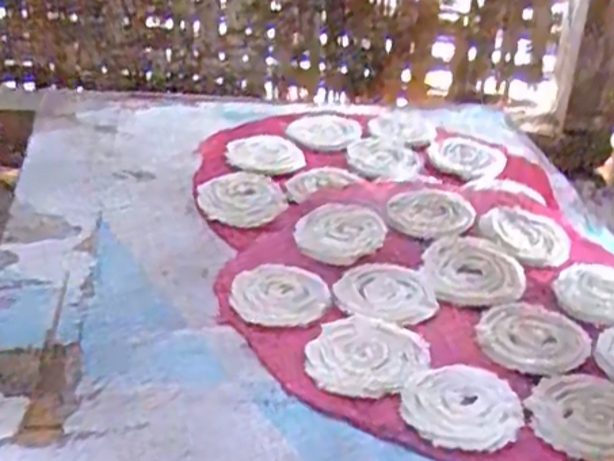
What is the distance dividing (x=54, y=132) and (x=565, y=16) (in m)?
0.700

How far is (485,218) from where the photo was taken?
713 mm

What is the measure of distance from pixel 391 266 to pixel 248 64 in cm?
63.8

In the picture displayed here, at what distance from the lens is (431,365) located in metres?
0.562

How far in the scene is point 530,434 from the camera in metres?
0.512

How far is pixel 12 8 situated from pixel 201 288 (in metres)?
0.712

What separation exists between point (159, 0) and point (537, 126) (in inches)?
21.95

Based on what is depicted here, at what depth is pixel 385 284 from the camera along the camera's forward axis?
2.091ft

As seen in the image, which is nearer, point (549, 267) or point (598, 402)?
point (598, 402)

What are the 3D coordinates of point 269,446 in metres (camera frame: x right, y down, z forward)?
(-0.022, 0.127, 0.493)

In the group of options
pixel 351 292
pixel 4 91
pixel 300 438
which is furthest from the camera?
pixel 4 91

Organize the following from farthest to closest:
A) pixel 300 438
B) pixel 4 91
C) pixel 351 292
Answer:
pixel 4 91 > pixel 351 292 > pixel 300 438

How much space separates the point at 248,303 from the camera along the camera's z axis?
615 mm

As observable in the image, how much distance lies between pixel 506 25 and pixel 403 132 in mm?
368

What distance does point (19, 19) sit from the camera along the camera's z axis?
1.182 metres

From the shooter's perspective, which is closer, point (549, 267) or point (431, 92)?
point (549, 267)

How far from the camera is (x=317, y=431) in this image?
0.509 m

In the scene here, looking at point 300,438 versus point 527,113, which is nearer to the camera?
point 300,438

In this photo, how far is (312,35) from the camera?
117.0 centimetres

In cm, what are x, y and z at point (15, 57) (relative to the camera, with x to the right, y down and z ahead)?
(-41.7, -24.7, 121.8)

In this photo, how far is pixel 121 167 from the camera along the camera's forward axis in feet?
2.582

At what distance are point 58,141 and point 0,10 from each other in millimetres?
442

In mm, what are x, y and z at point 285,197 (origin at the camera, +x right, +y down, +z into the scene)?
(-19, -30, 746)
